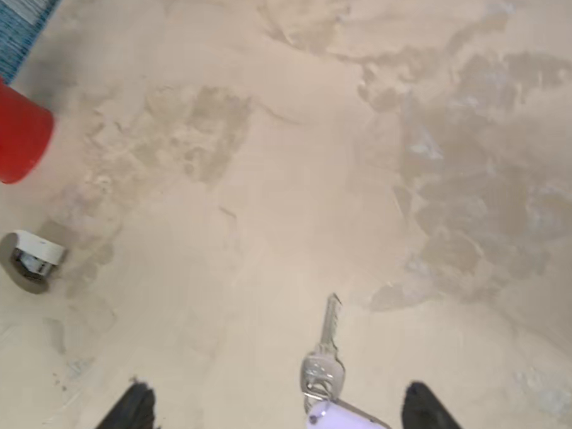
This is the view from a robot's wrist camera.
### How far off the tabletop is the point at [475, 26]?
Relative to the tabletop, the height of the point at [475, 26] is 0.0 cm.

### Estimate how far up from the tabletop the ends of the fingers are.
The fingertips are 15.0 cm off the tabletop.

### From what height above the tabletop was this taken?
The lens's height over the tabletop is 24.7 cm.

